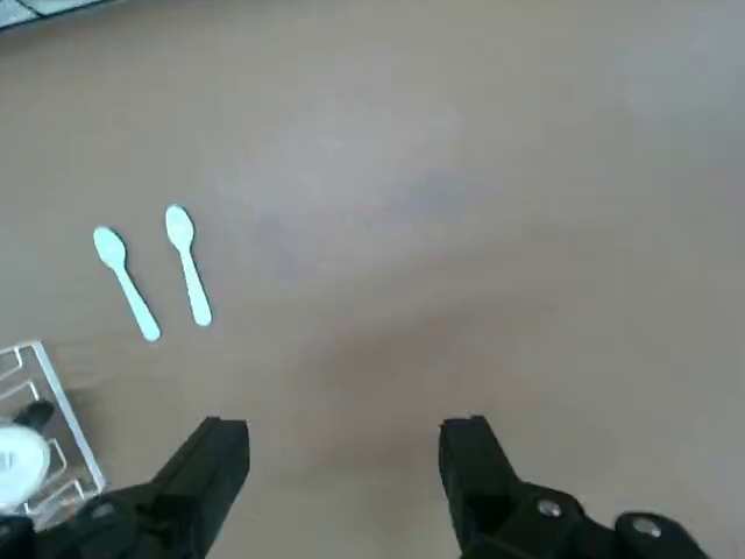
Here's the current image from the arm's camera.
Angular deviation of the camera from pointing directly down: 9 degrees
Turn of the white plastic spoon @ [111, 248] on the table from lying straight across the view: 72 degrees
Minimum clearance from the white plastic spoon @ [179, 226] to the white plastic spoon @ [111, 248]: 4.9 cm
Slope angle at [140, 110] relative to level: 0 degrees
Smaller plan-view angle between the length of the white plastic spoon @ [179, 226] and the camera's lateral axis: 80 degrees
